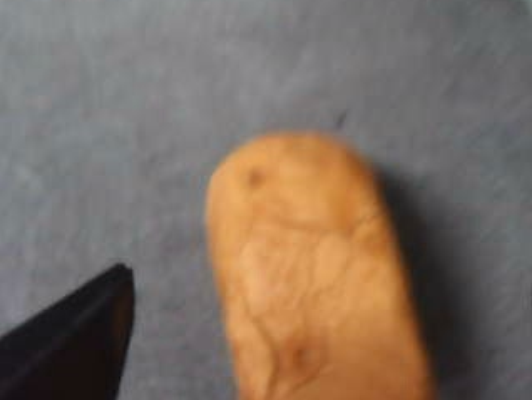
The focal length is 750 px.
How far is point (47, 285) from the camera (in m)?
0.22
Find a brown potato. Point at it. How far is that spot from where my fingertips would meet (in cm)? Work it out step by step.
Where the fingertips would meet: pixel (339, 287), depth ≈ 12.3 cm
Brown potato: pixel (337, 389), depth ≈ 16.3 cm
Ahead = object depth - fingertip depth = 16.3 - 12.3 = 4.0 cm
Right of the fingertips ≈ 0.0 cm
Down from the fingertips ≈ 3.1 cm
Distance = sqrt(ahead^2 + right^2 + down^2) = sqrt(4.0^2 + 0.0^2 + 3.1^2) = 5.1 cm
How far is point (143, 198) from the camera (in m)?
0.23
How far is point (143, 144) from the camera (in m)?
0.24
